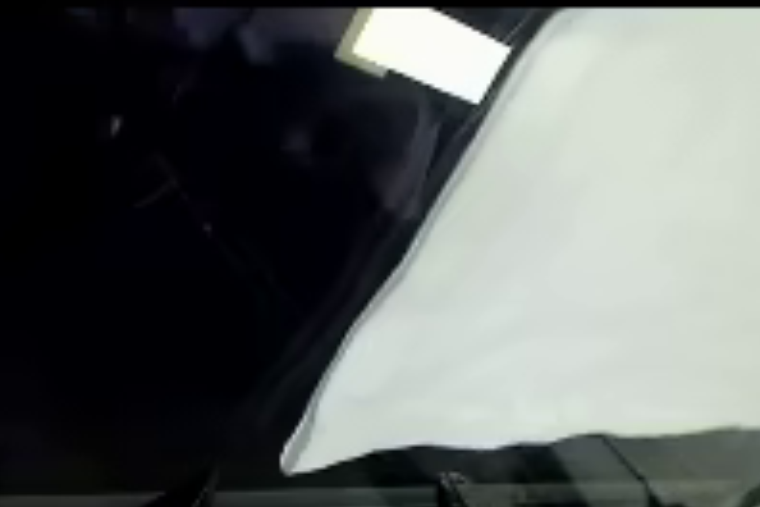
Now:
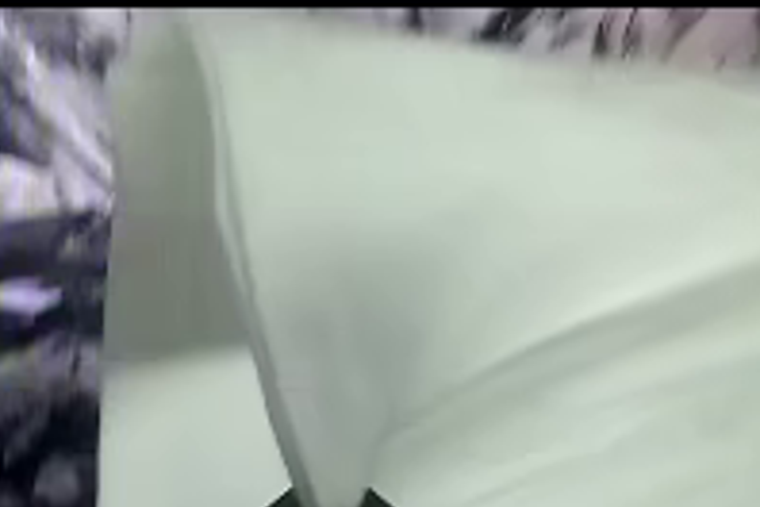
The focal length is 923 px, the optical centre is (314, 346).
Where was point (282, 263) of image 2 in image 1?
out of view
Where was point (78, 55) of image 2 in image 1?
out of view
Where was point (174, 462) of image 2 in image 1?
out of view
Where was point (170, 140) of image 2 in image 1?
out of view
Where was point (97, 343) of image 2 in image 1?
out of view
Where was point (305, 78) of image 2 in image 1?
out of view
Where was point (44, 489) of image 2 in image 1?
out of view
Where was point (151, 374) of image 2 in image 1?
out of view
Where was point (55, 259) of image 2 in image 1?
out of view
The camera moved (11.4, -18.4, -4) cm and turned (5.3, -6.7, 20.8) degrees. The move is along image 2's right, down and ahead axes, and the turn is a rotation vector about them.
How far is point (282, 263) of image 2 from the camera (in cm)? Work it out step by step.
Match in image 1: out of view, so can't triangulate
Depth: about 24.7 cm
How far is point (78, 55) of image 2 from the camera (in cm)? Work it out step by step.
Match in image 1: out of view, so can't triangulate
Depth: about 20.4 cm
